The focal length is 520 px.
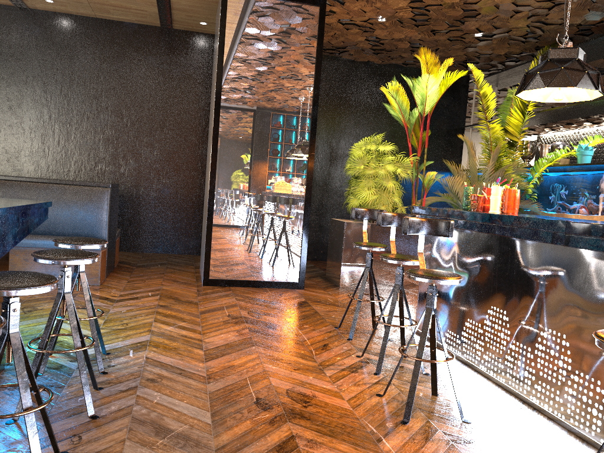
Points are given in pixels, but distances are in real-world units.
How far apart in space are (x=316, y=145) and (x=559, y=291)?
6.59 meters

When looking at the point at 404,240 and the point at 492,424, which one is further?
the point at 404,240

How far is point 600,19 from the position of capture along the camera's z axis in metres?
6.41

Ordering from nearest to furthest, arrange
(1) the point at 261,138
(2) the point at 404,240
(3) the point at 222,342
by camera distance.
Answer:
(3) the point at 222,342, (1) the point at 261,138, (2) the point at 404,240

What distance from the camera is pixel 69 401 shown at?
9.18 feet

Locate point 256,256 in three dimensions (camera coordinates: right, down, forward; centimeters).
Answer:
(-56, 37, 642)

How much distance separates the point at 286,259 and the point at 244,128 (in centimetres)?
168

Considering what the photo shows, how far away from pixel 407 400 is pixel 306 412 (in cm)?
56

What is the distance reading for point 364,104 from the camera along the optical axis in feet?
30.9

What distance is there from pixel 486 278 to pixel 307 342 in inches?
58.3

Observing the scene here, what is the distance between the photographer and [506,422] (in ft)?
9.74

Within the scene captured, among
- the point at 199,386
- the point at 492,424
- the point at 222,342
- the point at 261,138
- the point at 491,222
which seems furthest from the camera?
the point at 261,138

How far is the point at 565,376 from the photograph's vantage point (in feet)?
9.74

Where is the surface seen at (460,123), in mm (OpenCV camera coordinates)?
(2979, -1936, 9839)

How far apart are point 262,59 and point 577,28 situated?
13.8 feet

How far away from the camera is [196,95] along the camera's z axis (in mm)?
8761

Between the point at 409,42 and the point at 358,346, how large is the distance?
5549mm

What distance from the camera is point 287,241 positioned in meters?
6.49

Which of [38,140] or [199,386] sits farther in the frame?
[38,140]

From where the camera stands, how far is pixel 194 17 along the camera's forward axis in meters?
7.97

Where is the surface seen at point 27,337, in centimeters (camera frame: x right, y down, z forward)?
(-200, 81, 381)

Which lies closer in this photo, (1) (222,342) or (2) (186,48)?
(1) (222,342)

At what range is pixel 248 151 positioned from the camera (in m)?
6.30
